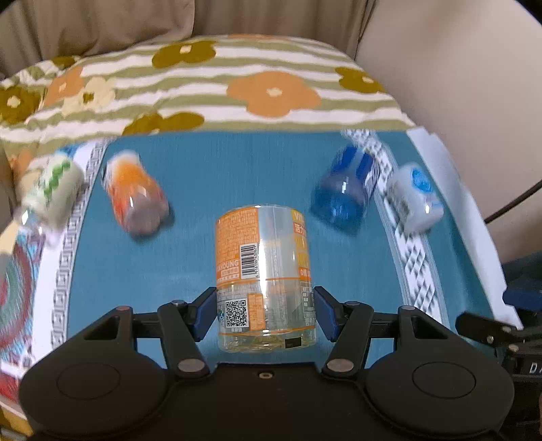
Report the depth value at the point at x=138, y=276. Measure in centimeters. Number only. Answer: 24.3
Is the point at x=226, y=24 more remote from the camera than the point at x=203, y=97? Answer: Yes.
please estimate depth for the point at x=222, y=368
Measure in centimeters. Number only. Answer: 6.1
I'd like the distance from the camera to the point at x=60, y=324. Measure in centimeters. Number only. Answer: 20.2
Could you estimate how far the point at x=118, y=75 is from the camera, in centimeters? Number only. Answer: 71.3
